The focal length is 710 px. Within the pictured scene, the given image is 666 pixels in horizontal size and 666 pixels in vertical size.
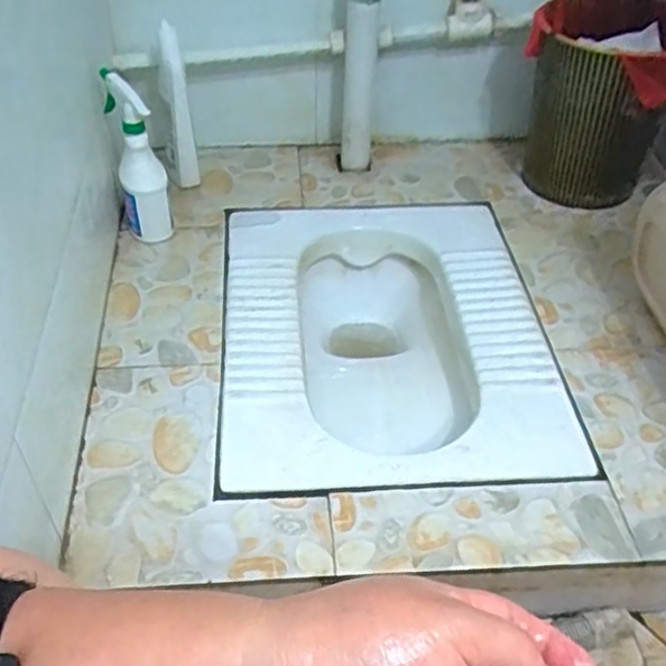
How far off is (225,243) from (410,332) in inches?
12.77

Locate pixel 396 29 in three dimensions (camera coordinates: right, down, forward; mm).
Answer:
(97, -469, 1145)

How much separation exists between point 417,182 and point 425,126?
14.0 centimetres

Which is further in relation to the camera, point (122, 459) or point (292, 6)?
point (292, 6)

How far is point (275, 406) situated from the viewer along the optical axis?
83.7 centimetres

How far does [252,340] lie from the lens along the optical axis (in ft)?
3.021

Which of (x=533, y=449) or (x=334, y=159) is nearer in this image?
(x=533, y=449)

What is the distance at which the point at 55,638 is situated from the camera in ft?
0.716

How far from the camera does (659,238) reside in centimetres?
88.5

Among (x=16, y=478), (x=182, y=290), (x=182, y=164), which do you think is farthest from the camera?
(x=182, y=164)

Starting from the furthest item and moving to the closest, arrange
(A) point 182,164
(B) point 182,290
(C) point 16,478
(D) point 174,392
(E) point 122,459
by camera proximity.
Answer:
(A) point 182,164
(B) point 182,290
(D) point 174,392
(E) point 122,459
(C) point 16,478

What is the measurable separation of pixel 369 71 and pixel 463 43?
0.522 feet

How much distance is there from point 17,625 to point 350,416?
0.753 meters

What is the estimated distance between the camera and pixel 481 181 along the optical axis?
47.54 inches

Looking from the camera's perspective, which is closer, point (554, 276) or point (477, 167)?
point (554, 276)

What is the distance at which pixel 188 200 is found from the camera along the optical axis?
1135 millimetres

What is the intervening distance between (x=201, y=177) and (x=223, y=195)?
0.059 metres

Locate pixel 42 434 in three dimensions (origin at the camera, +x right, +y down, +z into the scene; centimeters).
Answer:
(-27.1, 9.4, 64.6)

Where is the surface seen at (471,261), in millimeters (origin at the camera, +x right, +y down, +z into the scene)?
(201, -103, 1055)

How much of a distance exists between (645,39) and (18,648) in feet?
3.891

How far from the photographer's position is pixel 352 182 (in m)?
1.208

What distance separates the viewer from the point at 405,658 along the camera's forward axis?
0.727 ft

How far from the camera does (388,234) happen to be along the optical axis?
1117mm
